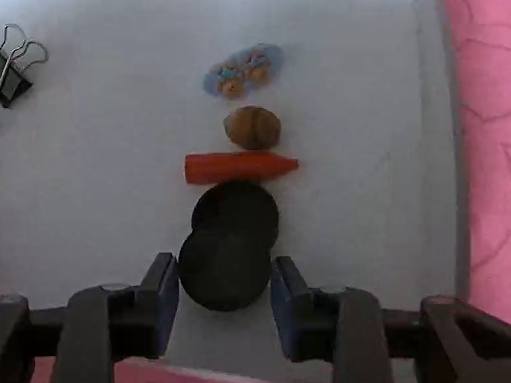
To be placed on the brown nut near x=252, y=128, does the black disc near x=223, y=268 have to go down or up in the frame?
Up.
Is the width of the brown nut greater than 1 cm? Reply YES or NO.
YES.
